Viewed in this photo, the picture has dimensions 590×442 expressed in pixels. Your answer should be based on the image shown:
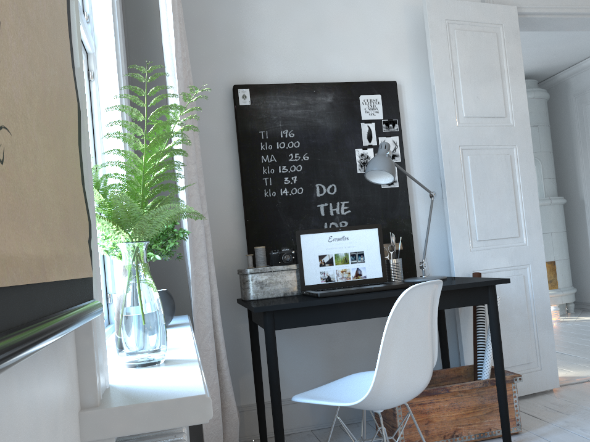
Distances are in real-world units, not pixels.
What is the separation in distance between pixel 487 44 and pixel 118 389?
308 centimetres

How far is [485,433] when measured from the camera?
8.34ft

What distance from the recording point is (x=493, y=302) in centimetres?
246

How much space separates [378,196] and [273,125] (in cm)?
71

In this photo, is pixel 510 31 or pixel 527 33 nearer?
pixel 510 31

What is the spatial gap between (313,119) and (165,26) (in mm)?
1063

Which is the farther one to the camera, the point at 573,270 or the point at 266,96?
the point at 573,270

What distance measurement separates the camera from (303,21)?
3.17 m

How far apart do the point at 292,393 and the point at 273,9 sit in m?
2.15

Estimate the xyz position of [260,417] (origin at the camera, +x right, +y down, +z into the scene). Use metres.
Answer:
(-0.17, 0.99, 2.71)

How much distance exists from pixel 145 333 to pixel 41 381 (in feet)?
1.63

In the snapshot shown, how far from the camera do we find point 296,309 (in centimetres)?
228

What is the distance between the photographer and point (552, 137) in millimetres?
6821

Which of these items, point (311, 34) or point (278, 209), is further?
point (311, 34)

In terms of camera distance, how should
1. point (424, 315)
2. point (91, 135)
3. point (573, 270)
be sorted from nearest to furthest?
point (424, 315) < point (91, 135) < point (573, 270)

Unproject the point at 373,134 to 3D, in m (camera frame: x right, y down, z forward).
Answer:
(0.45, -0.50, 3.14)

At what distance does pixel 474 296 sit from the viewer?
2458 mm

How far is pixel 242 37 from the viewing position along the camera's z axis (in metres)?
3.08

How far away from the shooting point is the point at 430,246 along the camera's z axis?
3.21 meters

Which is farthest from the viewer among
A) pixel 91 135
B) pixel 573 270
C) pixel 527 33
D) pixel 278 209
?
pixel 573 270

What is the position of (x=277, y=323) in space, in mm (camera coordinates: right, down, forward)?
(-73, 425, 2260)

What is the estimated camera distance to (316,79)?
3.15m

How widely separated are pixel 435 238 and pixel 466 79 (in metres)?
0.94
